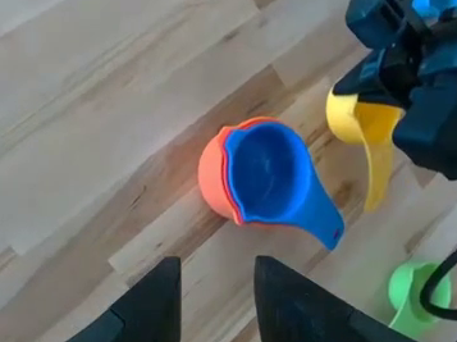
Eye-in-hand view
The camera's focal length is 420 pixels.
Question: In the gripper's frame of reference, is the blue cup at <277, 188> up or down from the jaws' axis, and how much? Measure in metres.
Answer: It's 0.05m down.

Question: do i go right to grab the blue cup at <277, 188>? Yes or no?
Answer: yes

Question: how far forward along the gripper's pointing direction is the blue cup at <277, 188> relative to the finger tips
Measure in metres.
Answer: Looks like 0.24m.

